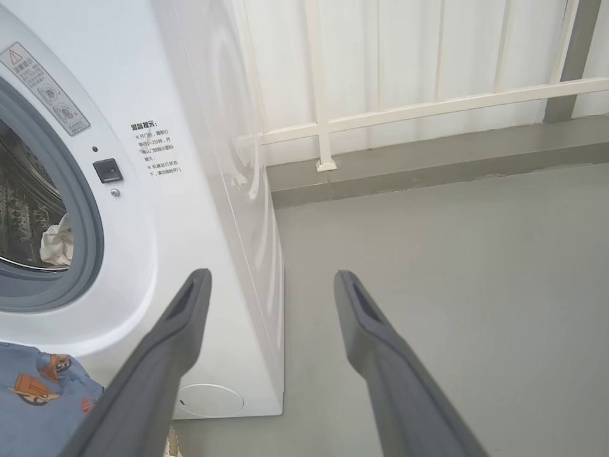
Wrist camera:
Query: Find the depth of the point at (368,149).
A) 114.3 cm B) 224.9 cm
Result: A
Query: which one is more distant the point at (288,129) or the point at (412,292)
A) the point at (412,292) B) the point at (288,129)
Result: B
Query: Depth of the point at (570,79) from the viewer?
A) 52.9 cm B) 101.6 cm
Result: B
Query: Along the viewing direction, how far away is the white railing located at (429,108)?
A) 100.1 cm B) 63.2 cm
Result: A
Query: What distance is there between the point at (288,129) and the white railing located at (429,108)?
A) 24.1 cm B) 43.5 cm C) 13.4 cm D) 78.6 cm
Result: B
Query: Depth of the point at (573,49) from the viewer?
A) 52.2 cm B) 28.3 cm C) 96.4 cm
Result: C
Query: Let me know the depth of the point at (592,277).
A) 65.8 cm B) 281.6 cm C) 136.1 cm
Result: A
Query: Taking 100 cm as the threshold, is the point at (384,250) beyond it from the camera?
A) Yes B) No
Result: B
